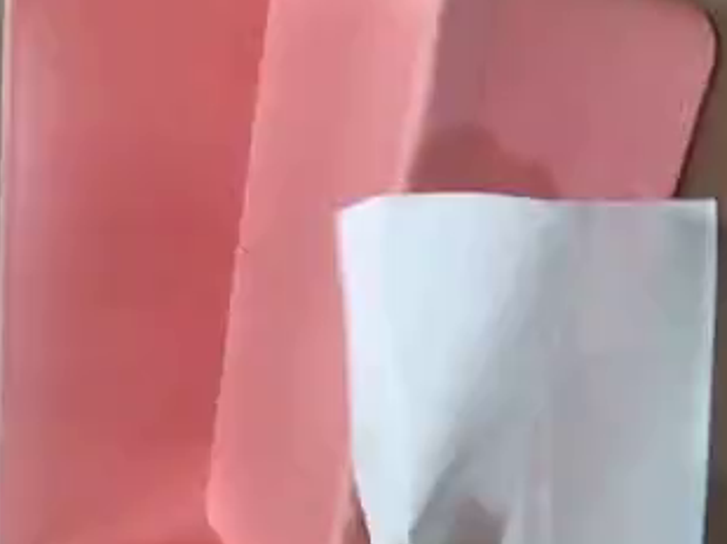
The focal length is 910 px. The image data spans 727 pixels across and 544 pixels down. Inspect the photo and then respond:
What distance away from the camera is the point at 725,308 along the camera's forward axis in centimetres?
22.9

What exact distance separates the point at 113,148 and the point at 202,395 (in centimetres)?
13.1

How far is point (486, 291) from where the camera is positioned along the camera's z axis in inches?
6.04

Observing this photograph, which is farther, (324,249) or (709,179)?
(324,249)

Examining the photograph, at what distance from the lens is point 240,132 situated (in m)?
0.414

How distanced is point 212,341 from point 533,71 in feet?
0.966

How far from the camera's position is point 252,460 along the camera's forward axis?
17.30 inches

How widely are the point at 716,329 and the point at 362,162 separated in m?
0.164

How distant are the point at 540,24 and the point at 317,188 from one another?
0.207 meters

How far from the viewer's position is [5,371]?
0.400 metres

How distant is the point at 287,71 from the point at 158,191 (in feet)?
0.246

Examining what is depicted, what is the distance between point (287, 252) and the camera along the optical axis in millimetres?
400

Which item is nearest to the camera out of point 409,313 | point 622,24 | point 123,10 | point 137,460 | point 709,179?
point 409,313

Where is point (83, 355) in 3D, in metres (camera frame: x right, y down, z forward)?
(-0.120, 0.037, 0.416)

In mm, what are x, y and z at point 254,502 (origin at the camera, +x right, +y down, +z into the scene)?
(-51, 111, 442)

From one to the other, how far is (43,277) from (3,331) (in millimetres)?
28

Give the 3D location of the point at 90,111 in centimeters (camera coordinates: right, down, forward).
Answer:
(-10.5, -6.2, 37.7)

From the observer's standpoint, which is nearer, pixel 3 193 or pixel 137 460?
pixel 3 193

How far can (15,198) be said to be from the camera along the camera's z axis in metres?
0.376

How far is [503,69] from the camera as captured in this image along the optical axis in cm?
17.7

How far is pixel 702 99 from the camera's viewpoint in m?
0.231

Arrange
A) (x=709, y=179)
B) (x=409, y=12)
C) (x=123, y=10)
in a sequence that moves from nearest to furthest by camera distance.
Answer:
1. (x=709, y=179)
2. (x=409, y=12)
3. (x=123, y=10)

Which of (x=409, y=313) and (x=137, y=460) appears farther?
(x=137, y=460)
